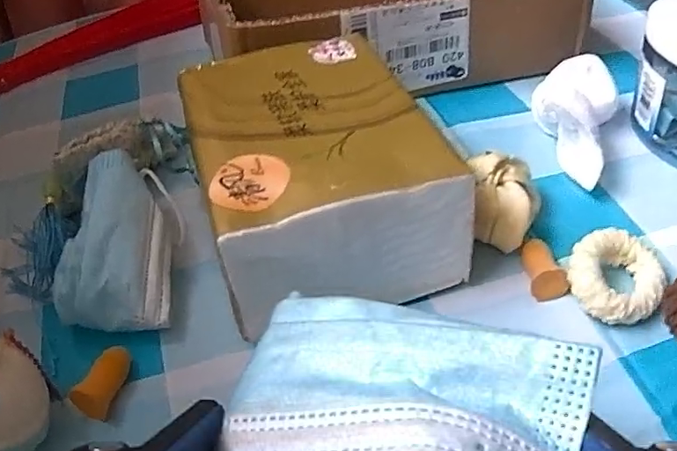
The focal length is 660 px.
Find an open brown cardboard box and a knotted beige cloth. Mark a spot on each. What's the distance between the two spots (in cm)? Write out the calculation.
Open brown cardboard box: at (395, 18), depth ≈ 33.5 cm
Knotted beige cloth: at (503, 199), depth ≈ 27.2 cm
Difference across the image ≈ 11.2 cm
Depth difference = 33.5 − 27.2 = 6.3 cm
Straight-line distance = √(difference across the image² + depth difference²) = √(11.2² + 6.3²) = 12.9 cm
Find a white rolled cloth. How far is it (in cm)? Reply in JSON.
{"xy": [577, 111], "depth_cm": 30.4}
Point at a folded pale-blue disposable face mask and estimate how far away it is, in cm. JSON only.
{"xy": [413, 415], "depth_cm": 12.0}
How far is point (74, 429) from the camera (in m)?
0.22
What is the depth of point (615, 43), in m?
0.44
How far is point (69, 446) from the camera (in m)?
0.22
